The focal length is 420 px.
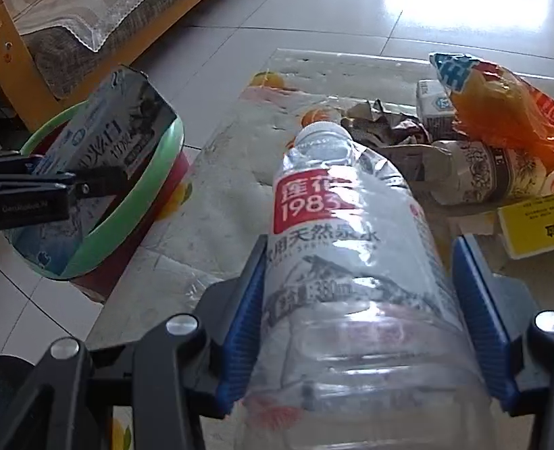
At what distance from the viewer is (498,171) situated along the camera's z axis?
0.27 meters

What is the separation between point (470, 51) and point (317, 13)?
0.60m

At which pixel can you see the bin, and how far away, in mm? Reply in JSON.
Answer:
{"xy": [154, 175], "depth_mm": 362}

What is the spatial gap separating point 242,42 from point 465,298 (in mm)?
1442

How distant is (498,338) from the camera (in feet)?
0.24

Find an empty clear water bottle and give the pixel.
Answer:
(357, 296)

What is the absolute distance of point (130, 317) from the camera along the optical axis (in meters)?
0.33

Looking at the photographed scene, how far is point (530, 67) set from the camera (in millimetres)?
961

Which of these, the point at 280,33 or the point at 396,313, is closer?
the point at 396,313

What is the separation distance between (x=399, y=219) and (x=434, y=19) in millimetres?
1375

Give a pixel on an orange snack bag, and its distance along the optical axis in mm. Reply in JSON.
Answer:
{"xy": [512, 114], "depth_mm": 233}

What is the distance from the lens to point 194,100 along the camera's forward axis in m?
1.22

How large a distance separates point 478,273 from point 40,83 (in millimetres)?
1181

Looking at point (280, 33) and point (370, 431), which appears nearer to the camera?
point (370, 431)

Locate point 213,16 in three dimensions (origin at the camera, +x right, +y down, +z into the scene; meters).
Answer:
(-0.290, -0.829, 1.541)

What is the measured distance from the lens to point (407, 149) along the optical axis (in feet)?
0.94

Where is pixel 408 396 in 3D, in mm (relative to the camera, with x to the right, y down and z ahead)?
(23, 34, 72)

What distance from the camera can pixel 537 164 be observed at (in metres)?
0.27

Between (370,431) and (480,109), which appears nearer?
(370,431)

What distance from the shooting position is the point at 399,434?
6.8 centimetres
